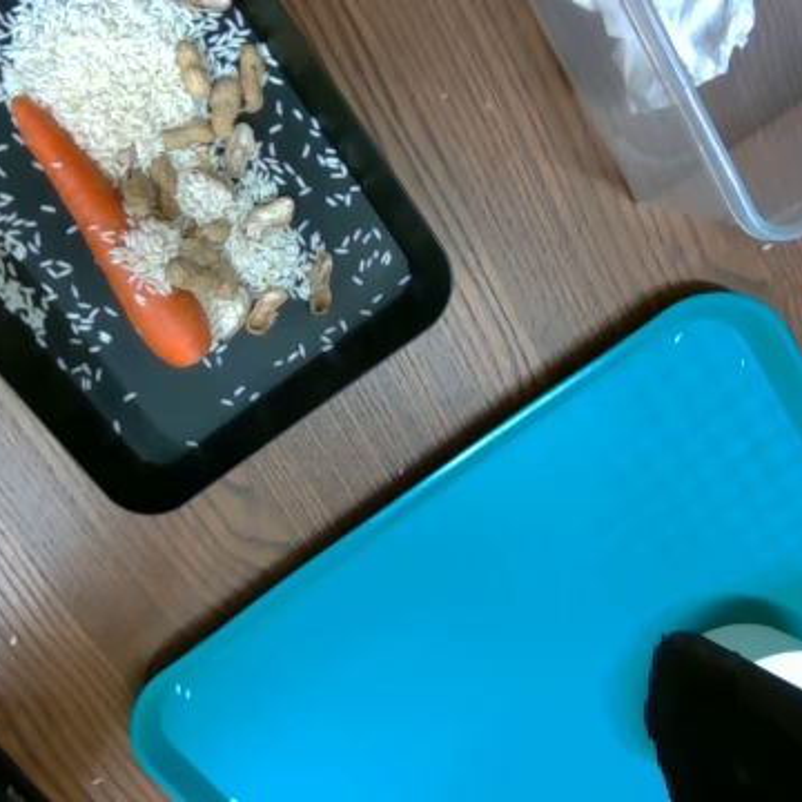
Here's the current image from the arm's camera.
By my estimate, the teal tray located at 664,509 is 0.399 meters from the camera.
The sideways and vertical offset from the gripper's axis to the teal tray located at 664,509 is 0.198 meters right and 0.156 meters down.
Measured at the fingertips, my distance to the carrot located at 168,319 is 0.247 meters.
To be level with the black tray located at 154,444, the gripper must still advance 0.248 meters.
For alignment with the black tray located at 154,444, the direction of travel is left.
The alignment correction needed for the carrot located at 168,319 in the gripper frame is 0.062 meters left and 0.037 meters down.
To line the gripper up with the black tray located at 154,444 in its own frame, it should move 0.077 meters left and 0.107 meters down.
